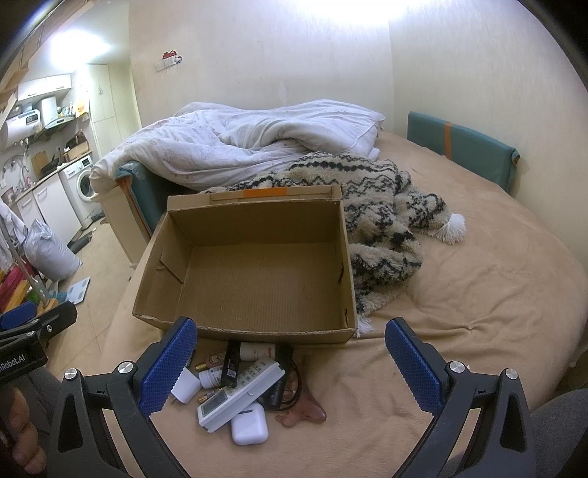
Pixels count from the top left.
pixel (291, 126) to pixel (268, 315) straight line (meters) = 0.446
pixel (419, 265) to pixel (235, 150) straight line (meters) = 0.440
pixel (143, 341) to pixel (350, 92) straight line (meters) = 1.418
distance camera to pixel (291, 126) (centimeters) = 47.4
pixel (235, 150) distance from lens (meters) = 0.461
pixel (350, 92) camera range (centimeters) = 102.8
